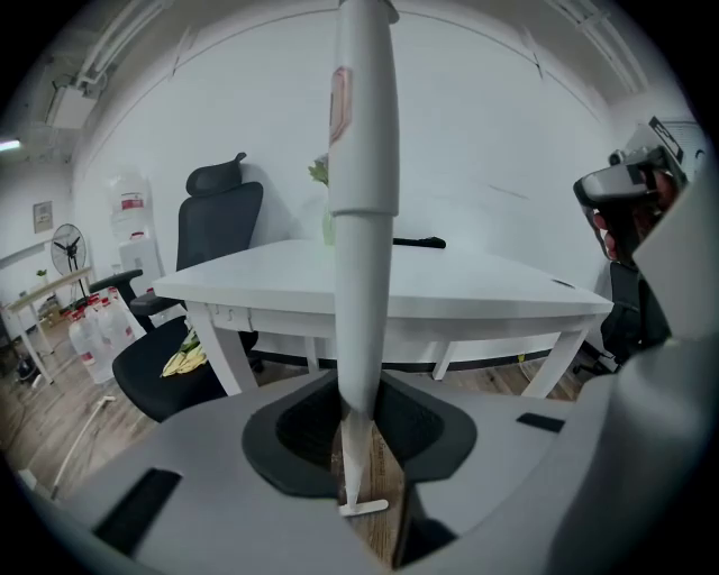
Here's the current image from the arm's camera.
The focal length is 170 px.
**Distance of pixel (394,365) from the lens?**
Around 972 mm.

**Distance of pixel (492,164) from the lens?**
Around 557 mm.

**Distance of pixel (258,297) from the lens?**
Around 168 mm.

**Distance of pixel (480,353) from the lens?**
Around 915 mm.

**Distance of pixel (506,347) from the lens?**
Around 903 mm.

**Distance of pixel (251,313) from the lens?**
Around 186 mm.

